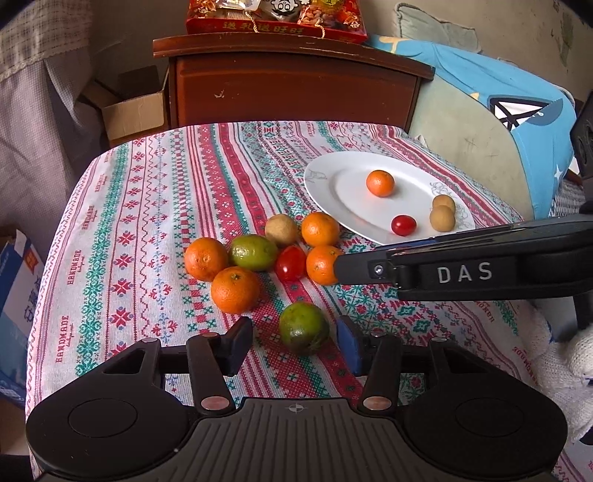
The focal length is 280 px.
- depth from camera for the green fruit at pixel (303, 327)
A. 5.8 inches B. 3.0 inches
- A. 5.8 inches
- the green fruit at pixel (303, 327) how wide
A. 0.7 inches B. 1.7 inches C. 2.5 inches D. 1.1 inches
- D. 1.1 inches
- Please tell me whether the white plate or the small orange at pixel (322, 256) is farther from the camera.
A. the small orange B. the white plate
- B. the white plate
